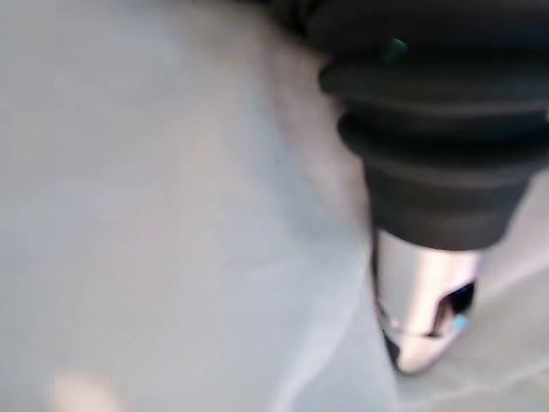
depth of the spot at pixel x=71, y=383
[cm] Round it. Reply in plain English.

Maybe 18 cm.

